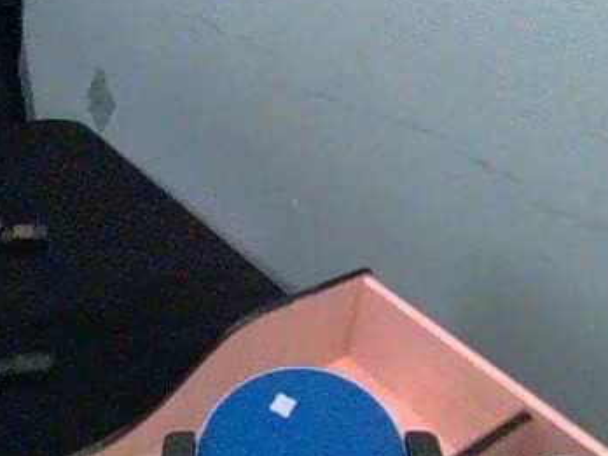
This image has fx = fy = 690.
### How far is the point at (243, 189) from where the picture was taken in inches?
Looking through the camera, the point at (243, 189) is about 23.4 inches away.

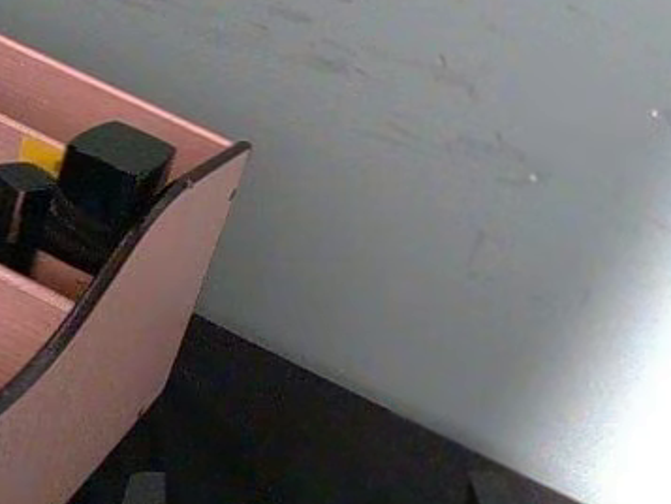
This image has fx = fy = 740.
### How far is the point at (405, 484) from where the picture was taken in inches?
Looking through the camera, the point at (405, 484) is about 15.0 inches away.

